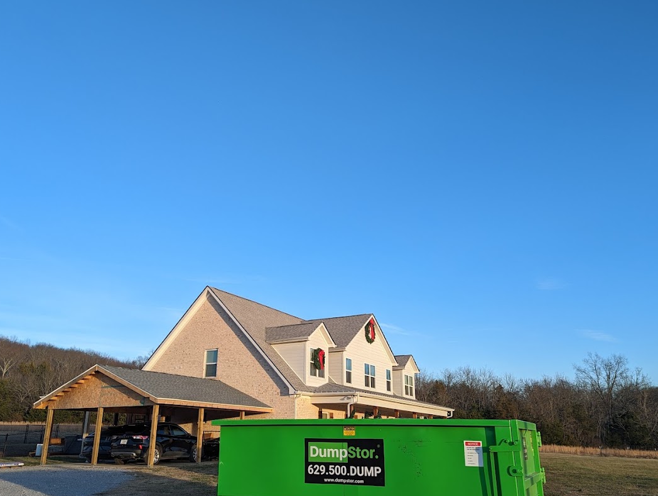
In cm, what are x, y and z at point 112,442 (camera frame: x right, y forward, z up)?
(-866, 2279, -783)

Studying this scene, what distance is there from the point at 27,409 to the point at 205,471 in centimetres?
5438

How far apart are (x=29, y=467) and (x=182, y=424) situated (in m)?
9.91

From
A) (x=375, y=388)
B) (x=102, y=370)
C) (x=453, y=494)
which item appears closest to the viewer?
(x=453, y=494)

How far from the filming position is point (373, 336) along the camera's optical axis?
116 ft

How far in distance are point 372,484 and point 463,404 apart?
63037 millimetres

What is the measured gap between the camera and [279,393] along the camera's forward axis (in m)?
27.2

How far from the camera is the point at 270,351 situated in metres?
29.3

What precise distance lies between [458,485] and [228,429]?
11.5 feet

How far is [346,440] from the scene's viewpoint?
789 centimetres

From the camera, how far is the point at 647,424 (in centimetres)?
5657

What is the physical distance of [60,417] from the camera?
60325 mm

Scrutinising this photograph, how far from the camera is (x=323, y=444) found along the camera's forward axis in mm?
8073

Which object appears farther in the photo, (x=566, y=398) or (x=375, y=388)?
(x=566, y=398)

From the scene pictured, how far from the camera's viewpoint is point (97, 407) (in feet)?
74.0

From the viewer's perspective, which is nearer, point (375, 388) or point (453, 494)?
point (453, 494)

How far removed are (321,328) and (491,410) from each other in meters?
36.7

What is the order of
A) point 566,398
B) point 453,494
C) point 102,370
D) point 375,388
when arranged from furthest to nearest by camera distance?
1. point 566,398
2. point 375,388
3. point 102,370
4. point 453,494

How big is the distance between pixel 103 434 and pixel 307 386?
9.58 metres

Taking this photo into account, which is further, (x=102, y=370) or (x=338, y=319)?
(x=338, y=319)

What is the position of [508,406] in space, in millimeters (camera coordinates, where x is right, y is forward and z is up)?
(18605, 60270, -16584)

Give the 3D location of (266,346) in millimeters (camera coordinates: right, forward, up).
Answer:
(-3225, 29484, -5095)

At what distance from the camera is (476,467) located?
7.13 meters
